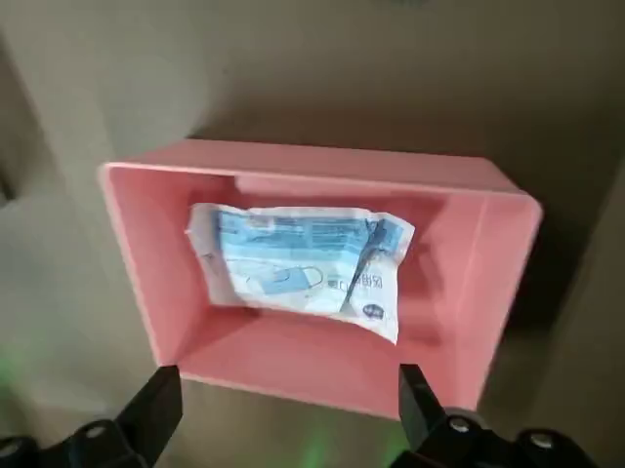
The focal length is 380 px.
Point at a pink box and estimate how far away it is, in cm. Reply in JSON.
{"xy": [476, 223], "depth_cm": 35.5}
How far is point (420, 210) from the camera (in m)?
0.361
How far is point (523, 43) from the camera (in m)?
0.278
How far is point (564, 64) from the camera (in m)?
0.279
